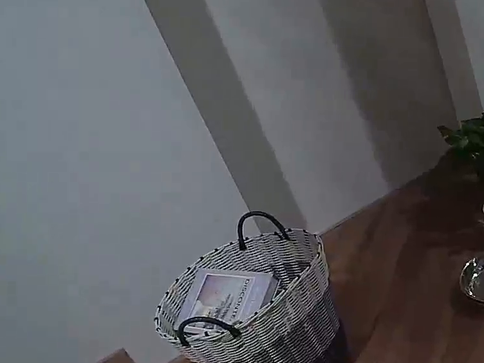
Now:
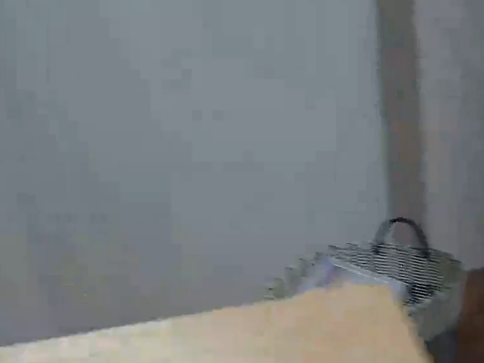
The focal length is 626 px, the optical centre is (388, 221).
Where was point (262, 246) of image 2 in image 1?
[144, 273]
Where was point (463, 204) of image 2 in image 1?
[319, 163]
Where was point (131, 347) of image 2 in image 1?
out of view
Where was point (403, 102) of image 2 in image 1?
[226, 93]
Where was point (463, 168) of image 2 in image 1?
[307, 132]
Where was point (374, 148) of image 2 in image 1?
[211, 151]
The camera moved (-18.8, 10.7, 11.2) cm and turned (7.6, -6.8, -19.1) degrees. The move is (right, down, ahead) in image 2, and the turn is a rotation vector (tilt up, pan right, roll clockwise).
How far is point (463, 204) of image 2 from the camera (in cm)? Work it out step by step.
Same point in image 1: (319, 163)
Lens distortion: small
Without the rotation = (319, 163) rotated by (-7.6, 6.8, 19.1) degrees = (401, 238)
Shift in x = 401 - 463 = -62 px
Pixels from centre = 401 - 388 = 13 px
Depth = (focal length * move right - pixels from centre * move ahead) / shift = (626 * (-18.8) - 13 * 11.2) / (-62) = (-11768.8 - 145.6) / (-62) = -11914.4 / (-62) = 192.2 cm
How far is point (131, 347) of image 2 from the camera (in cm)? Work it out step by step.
Same point in image 1: out of view, so can't triangulate
Depth ~ 39.7 cm
